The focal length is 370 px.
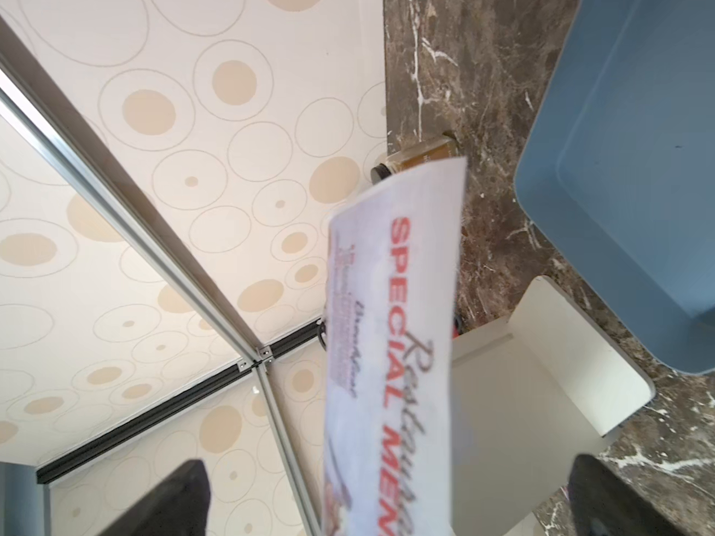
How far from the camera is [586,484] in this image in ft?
0.274

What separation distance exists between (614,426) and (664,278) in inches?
6.69

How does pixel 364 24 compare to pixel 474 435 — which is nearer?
pixel 474 435

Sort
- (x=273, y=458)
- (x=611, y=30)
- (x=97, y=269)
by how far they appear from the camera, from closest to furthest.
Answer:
(x=611, y=30), (x=97, y=269), (x=273, y=458)

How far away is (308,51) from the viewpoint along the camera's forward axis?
52.4 centimetres

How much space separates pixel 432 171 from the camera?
0.088 m

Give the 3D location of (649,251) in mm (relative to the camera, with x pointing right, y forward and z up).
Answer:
(219, 255, 12)

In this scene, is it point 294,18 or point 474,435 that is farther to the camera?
point 294,18

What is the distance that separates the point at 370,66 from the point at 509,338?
1.418 ft

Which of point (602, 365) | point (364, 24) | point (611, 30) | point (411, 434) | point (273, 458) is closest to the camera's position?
point (411, 434)

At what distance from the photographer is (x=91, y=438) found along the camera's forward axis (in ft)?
3.108

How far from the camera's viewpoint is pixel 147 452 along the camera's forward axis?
95.1 centimetres

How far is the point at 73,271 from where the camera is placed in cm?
60.2

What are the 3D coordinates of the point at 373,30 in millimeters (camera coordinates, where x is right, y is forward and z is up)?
(26, 531, 322)

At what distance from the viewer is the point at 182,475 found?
0.090m

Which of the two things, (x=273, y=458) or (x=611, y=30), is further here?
(x=273, y=458)

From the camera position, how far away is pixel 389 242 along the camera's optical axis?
0.096 metres

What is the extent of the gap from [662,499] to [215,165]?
0.689m

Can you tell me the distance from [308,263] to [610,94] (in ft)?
2.276

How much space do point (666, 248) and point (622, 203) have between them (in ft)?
0.139

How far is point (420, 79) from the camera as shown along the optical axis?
459 mm

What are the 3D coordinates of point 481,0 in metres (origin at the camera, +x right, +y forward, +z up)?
(0.112, 0.317, 0.223)

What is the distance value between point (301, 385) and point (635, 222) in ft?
2.874
